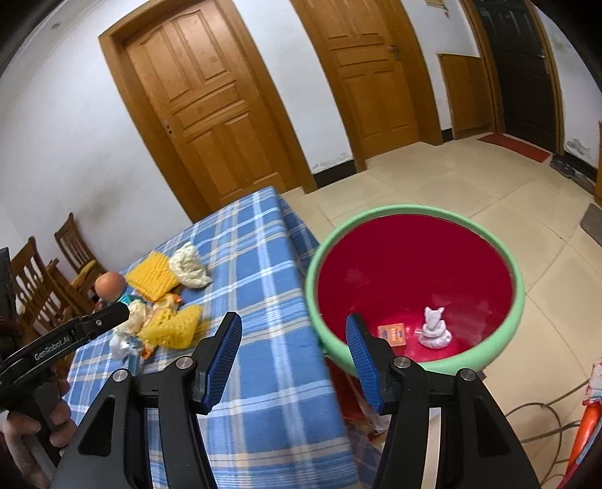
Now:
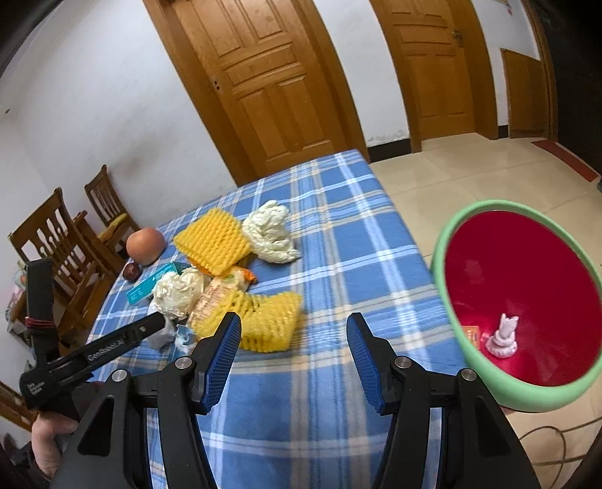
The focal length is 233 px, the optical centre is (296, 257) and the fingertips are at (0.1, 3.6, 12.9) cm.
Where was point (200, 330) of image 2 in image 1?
[143, 338]
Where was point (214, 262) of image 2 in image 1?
[152, 291]
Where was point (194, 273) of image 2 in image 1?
[139, 302]
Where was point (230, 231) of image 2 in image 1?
[165, 267]
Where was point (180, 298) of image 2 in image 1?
[128, 320]
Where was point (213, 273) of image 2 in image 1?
[153, 299]
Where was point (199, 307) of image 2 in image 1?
[145, 325]
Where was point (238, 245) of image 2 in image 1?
[170, 277]
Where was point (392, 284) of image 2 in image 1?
[267, 292]
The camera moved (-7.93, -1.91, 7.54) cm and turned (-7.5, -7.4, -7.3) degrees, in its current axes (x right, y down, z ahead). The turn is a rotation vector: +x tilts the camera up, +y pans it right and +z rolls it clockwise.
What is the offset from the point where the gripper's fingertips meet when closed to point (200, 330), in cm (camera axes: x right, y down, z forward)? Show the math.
In image 1: (143, 338)
Lens distortion: too large to triangulate
Depth ≈ 16.8 cm
Right of the camera ≈ -7.6 cm
Down from the camera ≈ 5.9 cm
Offset = (right, down, depth) - fingertips = (-7.6, 5.9, 16.8) - (0.1, 3.6, 12.9) = (-7.7, 2.3, 3.9) cm
Between the fingers? no
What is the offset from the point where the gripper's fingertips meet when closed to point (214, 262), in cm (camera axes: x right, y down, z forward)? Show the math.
In image 1: (152, 291)
Lens distortion: too large to triangulate
Depth ≈ 22.2 cm
Right of the camera ≈ -8.1 cm
Down from the camera ≈ 0.6 cm
Offset = (right, down, depth) - fingertips = (-8.1, 0.6, 22.2) - (0.1, 3.6, 12.9) = (-8.2, -3.0, 9.3) cm
Between the fingers? no
